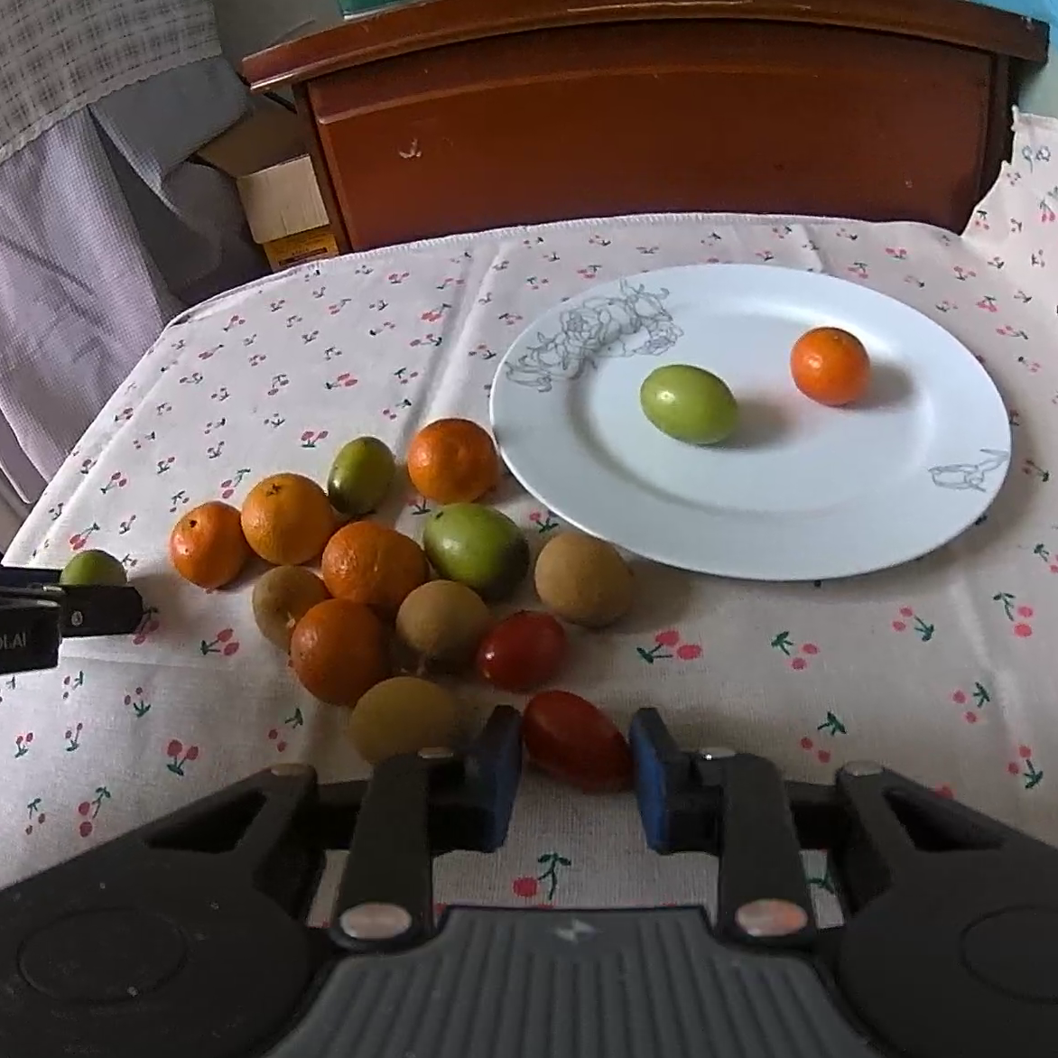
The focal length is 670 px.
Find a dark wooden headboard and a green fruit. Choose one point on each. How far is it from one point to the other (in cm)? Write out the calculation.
Dark wooden headboard: pixel (714, 90), depth ≈ 31.8 cm
Green fruit: pixel (689, 404), depth ≈ 22.9 cm
Difference in the image plane ≈ 22.8 cm
Depth difference = 31.8 - 22.9 = 8.9 cm
Distance = √(difference in the image plane² + depth difference²) = √(22.8² + 8.9²) = 24.5 cm
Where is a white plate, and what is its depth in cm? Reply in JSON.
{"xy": [809, 490], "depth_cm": 22.0}
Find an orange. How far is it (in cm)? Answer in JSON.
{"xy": [288, 518], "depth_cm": 22.0}
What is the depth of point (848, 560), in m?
0.188
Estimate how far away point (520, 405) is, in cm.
25.4
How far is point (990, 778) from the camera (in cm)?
14.7
